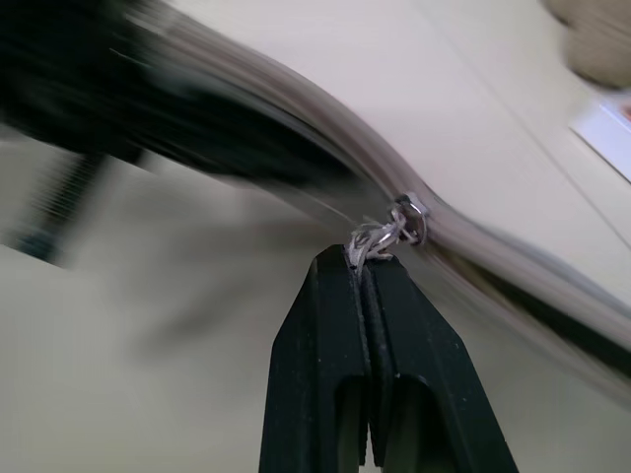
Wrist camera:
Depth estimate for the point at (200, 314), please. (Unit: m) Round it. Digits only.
0.15

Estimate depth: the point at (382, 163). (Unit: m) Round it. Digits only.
0.09

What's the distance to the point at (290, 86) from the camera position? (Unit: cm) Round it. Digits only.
10

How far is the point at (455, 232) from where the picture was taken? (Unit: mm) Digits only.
90

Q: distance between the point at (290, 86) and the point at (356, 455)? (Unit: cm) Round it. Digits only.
8

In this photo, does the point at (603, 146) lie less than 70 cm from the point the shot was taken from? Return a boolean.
true

